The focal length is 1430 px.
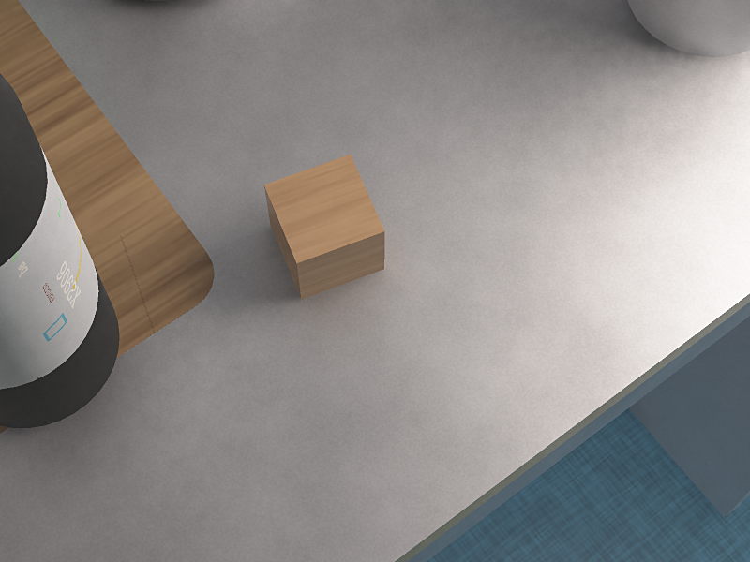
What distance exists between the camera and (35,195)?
1.200ft

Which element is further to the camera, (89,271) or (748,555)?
(748,555)

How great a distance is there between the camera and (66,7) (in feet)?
1.754

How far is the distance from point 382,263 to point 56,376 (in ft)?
0.383

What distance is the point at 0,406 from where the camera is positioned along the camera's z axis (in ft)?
1.472

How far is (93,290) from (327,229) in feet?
0.258

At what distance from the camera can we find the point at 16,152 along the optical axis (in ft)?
1.148

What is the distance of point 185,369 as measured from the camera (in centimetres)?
47.8

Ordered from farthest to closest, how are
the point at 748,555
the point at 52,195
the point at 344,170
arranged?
the point at 748,555
the point at 344,170
the point at 52,195

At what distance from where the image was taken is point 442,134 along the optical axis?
0.513 meters

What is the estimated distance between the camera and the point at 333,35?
53.0cm

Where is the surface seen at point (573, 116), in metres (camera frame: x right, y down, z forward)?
(0.072, -0.059, 0.516)

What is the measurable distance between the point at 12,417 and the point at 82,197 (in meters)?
0.087

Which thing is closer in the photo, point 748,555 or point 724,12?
point 724,12

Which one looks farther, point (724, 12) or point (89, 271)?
point (724, 12)

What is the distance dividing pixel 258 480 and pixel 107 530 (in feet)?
0.166

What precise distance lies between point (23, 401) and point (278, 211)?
0.101 m

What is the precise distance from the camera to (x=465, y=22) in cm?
53.2

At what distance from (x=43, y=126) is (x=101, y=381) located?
0.102 meters

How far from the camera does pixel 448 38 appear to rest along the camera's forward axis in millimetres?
529

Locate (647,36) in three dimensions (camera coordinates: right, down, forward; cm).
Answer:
(10.1, -9.1, 52.9)

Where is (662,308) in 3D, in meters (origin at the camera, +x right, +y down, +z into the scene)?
(0.098, 0.009, 0.487)

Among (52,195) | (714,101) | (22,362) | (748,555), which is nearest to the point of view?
(52,195)
